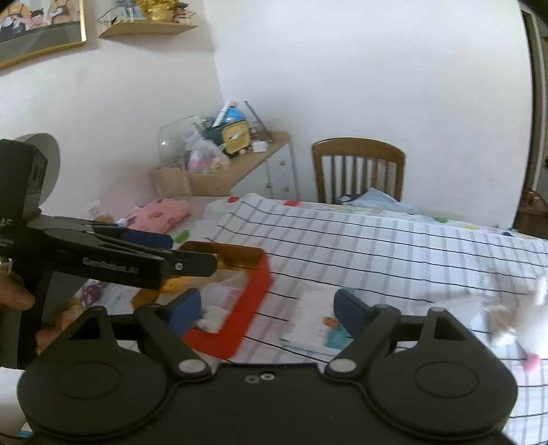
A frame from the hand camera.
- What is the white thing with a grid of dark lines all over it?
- A checked tablecloth
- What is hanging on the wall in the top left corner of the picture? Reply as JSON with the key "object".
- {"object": "framed picture"}
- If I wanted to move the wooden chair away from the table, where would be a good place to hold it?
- By the top of its backrest
- The red tin box at pixel x=253, y=298 from the point at pixel x=314, y=321, distance, in centimeters? Roughly is fine. Reply in plain English.
- Roughly 10 cm in a straight line.
